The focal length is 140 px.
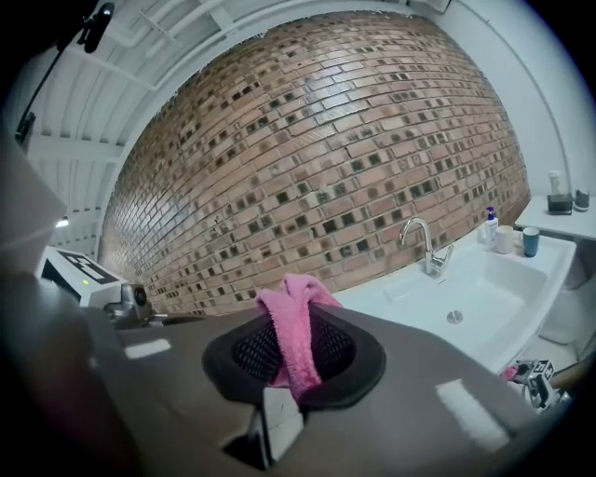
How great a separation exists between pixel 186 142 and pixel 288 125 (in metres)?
0.584

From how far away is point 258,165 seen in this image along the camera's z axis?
1.784ft

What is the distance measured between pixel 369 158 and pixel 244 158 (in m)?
0.516

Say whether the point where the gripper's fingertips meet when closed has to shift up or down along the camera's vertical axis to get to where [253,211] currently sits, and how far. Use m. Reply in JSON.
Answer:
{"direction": "up", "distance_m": 0.153}

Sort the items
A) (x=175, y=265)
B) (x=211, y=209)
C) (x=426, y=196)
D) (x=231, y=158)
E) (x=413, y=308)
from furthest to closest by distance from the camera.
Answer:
(x=175, y=265) > (x=211, y=209) > (x=231, y=158) > (x=426, y=196) > (x=413, y=308)

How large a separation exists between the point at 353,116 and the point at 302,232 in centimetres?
52.6

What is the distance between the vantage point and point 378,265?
1.777 ft

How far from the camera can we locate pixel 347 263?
22.13 inches

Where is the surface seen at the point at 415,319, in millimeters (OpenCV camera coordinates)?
(390, 280, 345)

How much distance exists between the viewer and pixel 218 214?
0.615 meters

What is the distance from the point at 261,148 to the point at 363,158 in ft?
1.371

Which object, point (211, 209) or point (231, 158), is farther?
point (211, 209)

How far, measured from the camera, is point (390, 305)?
1.428ft

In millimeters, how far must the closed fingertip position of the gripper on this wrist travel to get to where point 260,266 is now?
559

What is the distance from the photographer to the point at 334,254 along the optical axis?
565 mm

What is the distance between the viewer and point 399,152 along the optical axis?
17.52 inches

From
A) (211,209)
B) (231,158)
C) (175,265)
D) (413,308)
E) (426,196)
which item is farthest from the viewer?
(175,265)

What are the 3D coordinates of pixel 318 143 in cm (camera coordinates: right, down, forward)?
(7.7, -35.8, 49.3)

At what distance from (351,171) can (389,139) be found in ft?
0.729

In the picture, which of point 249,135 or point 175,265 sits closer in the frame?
point 249,135

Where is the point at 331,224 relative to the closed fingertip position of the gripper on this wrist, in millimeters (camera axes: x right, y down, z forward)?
(140, -93, 438)

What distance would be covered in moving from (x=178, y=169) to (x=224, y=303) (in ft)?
2.681

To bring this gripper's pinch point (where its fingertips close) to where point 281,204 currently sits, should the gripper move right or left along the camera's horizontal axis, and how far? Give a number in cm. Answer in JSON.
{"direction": "left", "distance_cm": 6.1}

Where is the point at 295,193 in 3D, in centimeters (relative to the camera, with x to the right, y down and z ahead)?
(-1.1, -16.6, 54.4)

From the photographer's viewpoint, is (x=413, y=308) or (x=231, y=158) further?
(x=231, y=158)

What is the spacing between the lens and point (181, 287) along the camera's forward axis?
77.1cm

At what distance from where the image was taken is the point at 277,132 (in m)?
0.506
